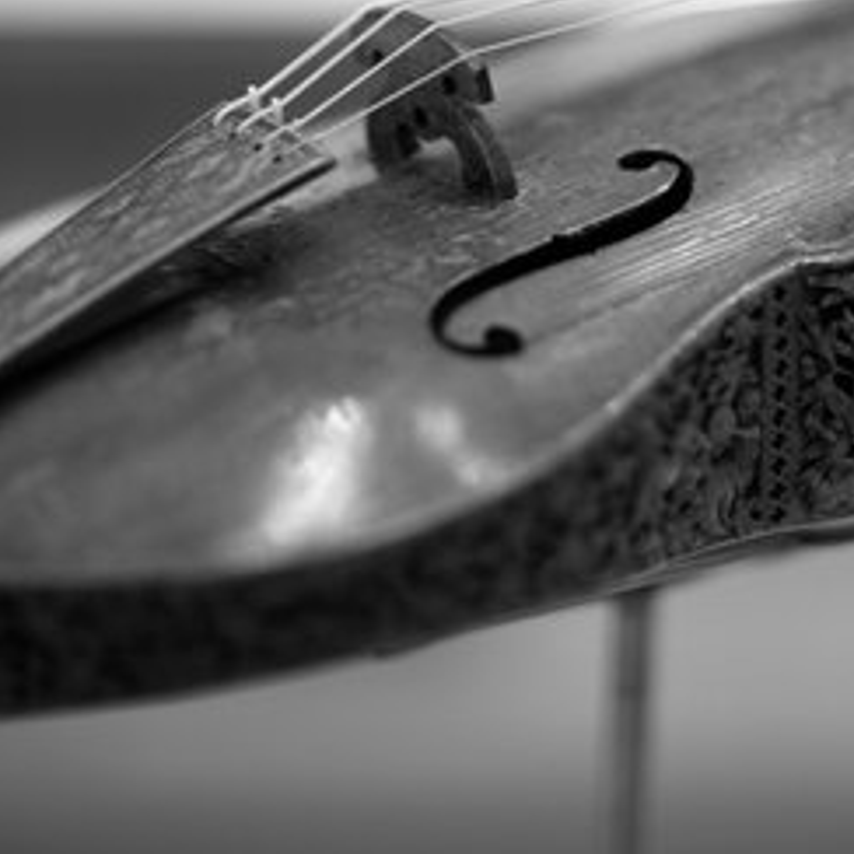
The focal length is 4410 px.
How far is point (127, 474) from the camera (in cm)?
66.9
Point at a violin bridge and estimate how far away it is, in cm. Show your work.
Location: (432, 103)
Edges: (372, 12), (498, 201)
Size in the image = √((498 - 372)² + (201 - 12)²) = 227 px
Real size ≈ 3.8 cm
Depth = focal length × real size / size in the image = 4410 × 3.8 / 227 = 73.8 cm
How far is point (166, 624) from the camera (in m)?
0.664
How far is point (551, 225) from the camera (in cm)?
72.8
